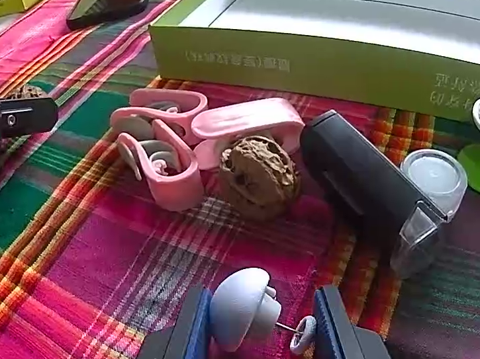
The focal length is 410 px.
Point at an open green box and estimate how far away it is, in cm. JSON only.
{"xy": [328, 70], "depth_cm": 19.1}
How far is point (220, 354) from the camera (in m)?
0.122
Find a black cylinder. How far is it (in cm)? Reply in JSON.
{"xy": [360, 174], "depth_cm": 13.5}
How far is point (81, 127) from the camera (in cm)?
21.2
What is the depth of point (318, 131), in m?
0.152
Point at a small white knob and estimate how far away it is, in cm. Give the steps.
Position in the image: (239, 307)
Opposite edges: (226, 278), (256, 337)
Size in pixels = sqrt((256 - 226)**2 + (337 - 278)**2) = 66 px
Real size ~ 1.8 cm
Distance from the camera = focal length * real size / size in pixels = 410 * 1.8 / 66 = 11.2 cm
